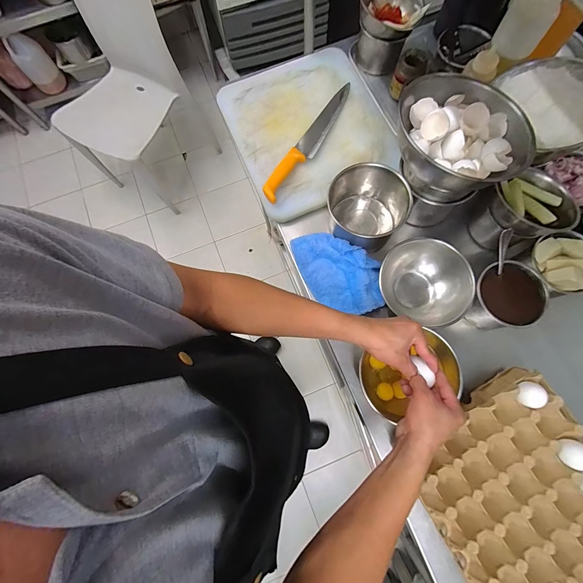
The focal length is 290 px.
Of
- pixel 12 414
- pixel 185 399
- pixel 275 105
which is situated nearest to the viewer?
pixel 12 414

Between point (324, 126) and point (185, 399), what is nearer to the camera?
point (185, 399)

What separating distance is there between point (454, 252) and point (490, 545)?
458 millimetres

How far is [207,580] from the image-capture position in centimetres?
20.5

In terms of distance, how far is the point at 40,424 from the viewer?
0.495ft

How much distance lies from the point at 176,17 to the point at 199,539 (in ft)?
8.587

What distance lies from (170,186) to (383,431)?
1.639 meters

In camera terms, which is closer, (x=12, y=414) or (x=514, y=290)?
(x=12, y=414)

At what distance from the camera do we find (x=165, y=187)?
166.9cm

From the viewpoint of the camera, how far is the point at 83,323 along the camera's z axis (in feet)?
0.617

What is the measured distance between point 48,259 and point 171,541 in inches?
7.61

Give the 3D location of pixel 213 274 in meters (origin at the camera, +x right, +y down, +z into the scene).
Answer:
(-0.100, -0.022, 0.377)

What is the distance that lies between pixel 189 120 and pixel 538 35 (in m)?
1.646

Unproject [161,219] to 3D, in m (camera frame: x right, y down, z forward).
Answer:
(-0.714, -0.396, 1.615)

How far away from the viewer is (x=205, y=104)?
1.661 meters

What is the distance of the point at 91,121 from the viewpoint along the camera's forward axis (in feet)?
4.234

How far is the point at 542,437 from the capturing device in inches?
18.21

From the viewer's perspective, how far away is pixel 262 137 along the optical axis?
0.687 metres

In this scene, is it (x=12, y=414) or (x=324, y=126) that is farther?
(x=324, y=126)

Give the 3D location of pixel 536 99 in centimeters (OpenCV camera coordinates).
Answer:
(46.9, -36.7, 56.5)

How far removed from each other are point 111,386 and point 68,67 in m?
2.295

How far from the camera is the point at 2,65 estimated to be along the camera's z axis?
5.364ft

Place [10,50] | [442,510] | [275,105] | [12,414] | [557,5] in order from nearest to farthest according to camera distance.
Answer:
[12,414] → [442,510] → [557,5] → [275,105] → [10,50]
